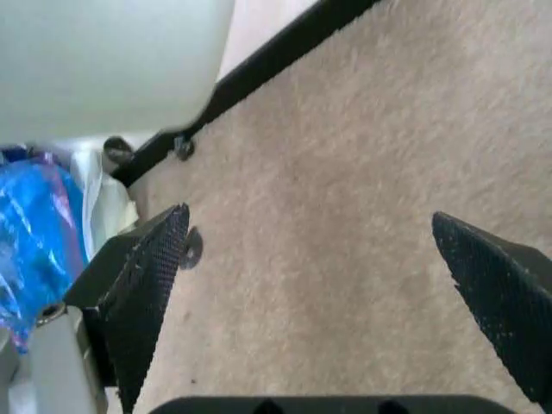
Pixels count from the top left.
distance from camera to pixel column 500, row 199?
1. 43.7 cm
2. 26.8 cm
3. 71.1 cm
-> 2
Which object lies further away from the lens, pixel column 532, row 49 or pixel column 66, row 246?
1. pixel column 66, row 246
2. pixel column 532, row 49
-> 1
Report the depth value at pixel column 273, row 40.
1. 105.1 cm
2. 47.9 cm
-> 2
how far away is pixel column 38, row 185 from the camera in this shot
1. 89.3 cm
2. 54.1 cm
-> 2
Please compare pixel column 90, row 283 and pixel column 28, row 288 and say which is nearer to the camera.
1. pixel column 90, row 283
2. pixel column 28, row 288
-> 1
